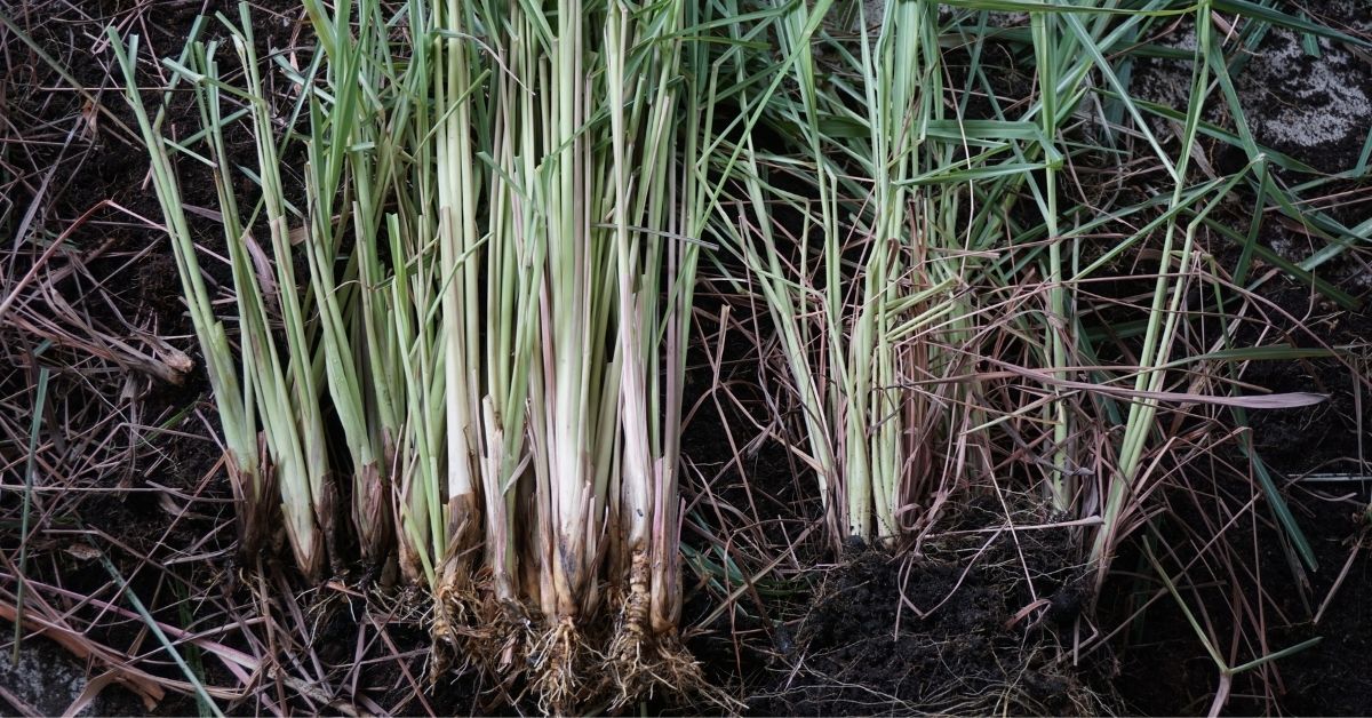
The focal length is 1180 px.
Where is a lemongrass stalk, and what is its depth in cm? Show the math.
Location: (293, 320)
Opposite edges: (242, 7), (321, 572)
Size in the image = sqrt((321 - 242)^2 + (572 - 7)^2) = 570 px
True size: about 32.0 cm
Depth = focal length * true size / size in the image = 1180 * 32.0 / 570 = 66.2 cm
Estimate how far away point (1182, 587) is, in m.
0.698
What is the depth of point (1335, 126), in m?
0.801
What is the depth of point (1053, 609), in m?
0.632
